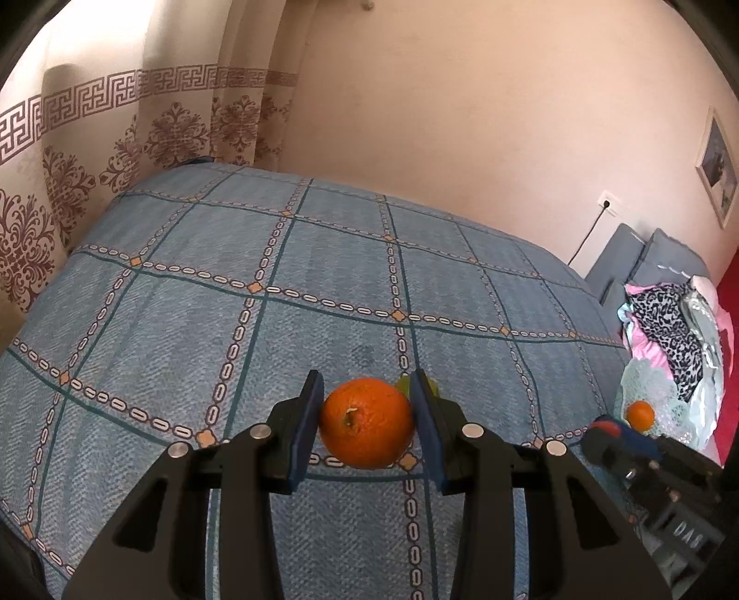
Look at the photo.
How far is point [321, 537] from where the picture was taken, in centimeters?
11.6 cm
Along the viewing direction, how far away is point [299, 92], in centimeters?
79.6 cm
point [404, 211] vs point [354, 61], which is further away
point [354, 61]
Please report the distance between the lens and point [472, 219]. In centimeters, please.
113.6 cm
